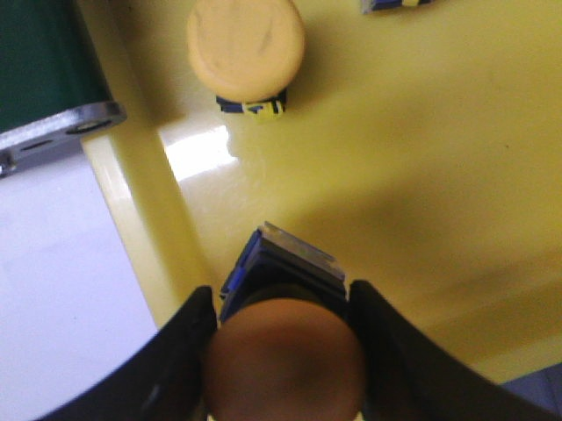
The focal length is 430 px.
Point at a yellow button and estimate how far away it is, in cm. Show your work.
Location: (244, 43)
Edges: (189, 51), (303, 51)
Apparent size = 303 - 189 = 114 px
Physical size ≈ 3.7 cm
Distance = focal length · physical size / apparent size = 430 · 3.7 / 114 = 14.0 cm
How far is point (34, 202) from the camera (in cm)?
21.9
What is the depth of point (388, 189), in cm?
21.8
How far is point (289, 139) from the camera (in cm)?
21.5
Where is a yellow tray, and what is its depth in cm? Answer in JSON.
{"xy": [410, 160], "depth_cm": 21.7}
